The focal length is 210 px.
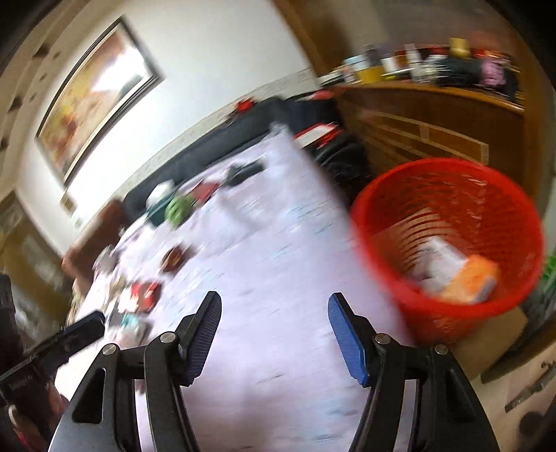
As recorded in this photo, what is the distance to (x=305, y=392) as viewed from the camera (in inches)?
5.34

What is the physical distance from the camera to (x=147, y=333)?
27.7cm

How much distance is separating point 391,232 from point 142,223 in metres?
0.84

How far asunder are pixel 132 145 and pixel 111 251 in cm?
156.4

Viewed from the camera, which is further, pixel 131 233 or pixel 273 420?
pixel 131 233

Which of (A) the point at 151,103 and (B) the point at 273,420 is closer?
(B) the point at 273,420

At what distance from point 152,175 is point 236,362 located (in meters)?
1.95

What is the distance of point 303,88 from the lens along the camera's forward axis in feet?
4.63

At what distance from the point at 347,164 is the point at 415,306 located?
100.4 cm

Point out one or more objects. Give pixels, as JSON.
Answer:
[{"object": "red mesh basket", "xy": [448, 195]}]

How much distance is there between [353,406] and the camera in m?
0.11

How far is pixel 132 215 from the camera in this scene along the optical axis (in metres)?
1.73

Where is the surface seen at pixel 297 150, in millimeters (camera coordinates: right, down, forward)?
(60, -233, 520)

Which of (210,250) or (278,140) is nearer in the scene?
(210,250)

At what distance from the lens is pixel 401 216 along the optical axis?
0.23 meters

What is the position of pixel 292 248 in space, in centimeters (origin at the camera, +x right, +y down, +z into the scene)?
(2.3, 1.0, 26.5)

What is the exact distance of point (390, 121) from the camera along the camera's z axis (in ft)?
1.79

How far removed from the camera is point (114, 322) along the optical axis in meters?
0.30
